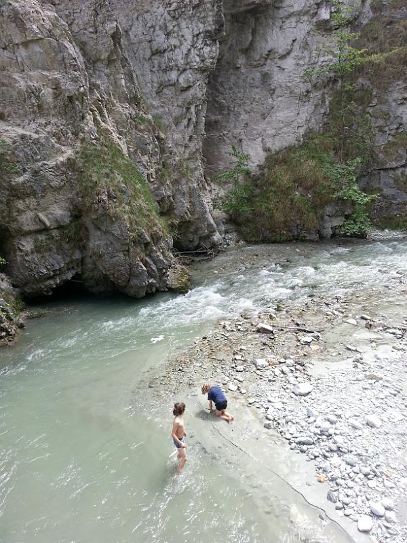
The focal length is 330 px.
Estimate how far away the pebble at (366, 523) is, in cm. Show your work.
Endpoints: (365, 515), (365, 532)
Real span: about 24.5 cm
Span in pixels = 532 - 515 = 17 px
Depth = focal length * real span / span in pixels = 330 * 24.5 / 17 = 475.6 cm
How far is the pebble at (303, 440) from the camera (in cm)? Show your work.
Endpoints: (295, 441), (313, 441)
Real span: about 34.2 cm
Span in pixels = 313 - 295 = 18 px
Depth = focal length * real span / span in pixels = 330 * 34.2 / 18 = 627.0 cm
